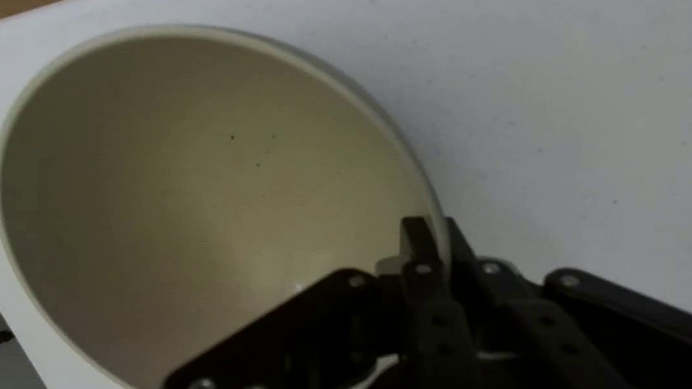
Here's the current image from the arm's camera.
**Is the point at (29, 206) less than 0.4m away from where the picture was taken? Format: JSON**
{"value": true}

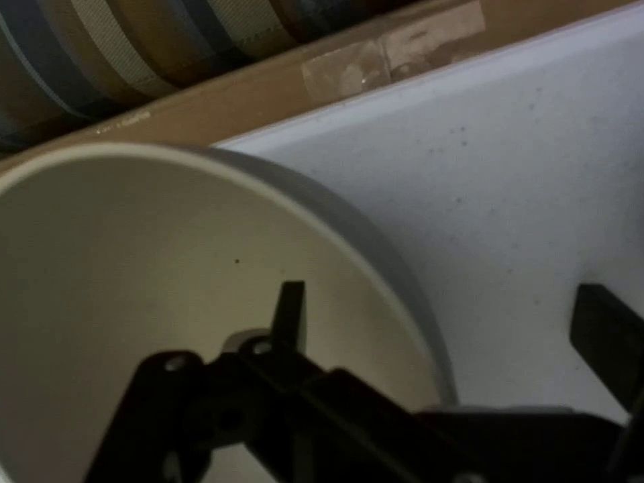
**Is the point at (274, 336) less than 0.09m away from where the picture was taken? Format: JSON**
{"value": false}

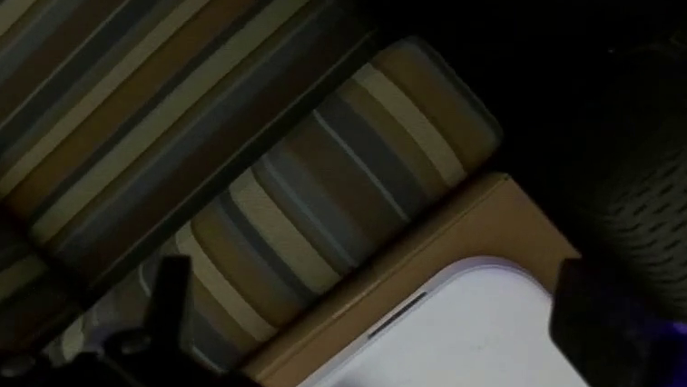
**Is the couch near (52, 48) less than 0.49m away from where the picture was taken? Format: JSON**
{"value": false}

